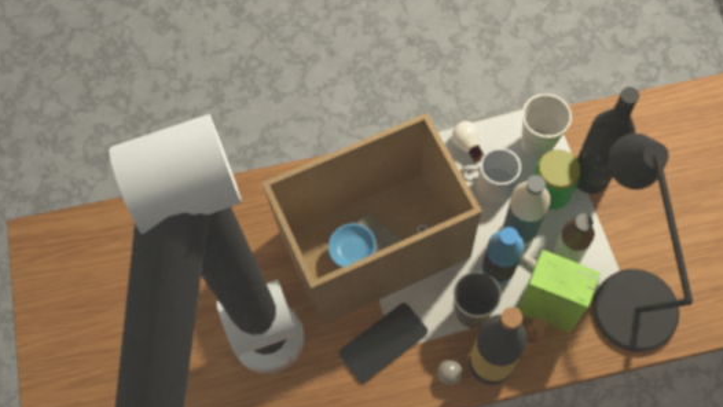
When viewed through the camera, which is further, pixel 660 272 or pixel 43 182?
pixel 43 182

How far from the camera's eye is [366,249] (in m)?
1.564

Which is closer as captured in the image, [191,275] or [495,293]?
[191,275]

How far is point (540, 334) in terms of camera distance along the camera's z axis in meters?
1.471

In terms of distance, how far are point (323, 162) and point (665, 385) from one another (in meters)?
1.257

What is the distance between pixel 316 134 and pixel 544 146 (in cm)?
103.8

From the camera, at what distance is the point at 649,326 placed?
1.505 metres

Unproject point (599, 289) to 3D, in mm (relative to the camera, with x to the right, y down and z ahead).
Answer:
(430, 154, 1537)

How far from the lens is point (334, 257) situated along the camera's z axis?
155.3 centimetres

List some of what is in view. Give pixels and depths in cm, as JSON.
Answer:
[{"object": "cup", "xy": [543, 121], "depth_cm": 165.8}, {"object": "bulb", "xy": [468, 140], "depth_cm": 163.6}, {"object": "bottle", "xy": [528, 208], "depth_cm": 144.8}, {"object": "ball", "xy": [450, 373], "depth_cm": 146.3}]

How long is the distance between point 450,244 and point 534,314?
20.6 centimetres

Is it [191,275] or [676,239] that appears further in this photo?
[676,239]

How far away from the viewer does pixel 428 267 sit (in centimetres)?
152.4

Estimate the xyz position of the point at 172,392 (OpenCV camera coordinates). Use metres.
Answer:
(-0.200, 0.200, 0.920)

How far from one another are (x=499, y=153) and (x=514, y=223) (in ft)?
0.504

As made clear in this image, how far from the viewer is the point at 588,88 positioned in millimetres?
2548

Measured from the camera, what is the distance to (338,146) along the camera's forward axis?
2.503 meters

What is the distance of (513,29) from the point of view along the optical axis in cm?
263.9
